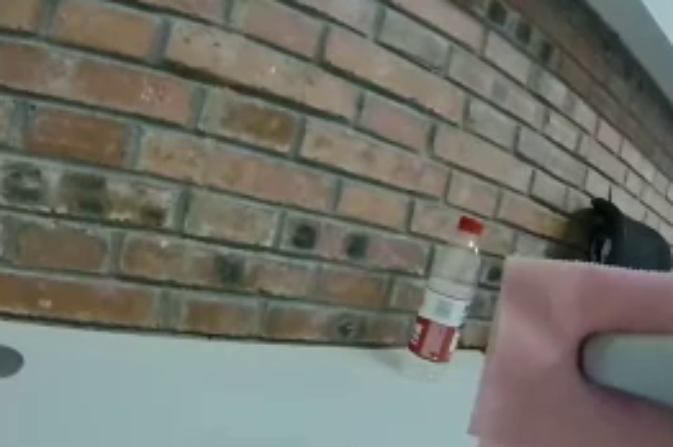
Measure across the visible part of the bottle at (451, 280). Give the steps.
Physical size ≈ 20.8 cm
Endpoints: (426, 369), (470, 216)
Size in pixels = √((470 − 426)² + (369 − 216)²) = 159 px
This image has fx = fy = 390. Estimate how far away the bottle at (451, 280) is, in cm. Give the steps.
Distance from the camera = focal length × physical size ÷ size in pixels = 390 × 20.8 ÷ 159 = 51.0 cm
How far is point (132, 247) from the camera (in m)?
0.397
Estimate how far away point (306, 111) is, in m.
0.446
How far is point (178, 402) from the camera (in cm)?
32.9
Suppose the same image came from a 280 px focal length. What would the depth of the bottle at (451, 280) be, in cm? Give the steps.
Distance from the camera = focal length × physical size ÷ size in pixels = 280 × 20.8 ÷ 159 = 36.6 cm
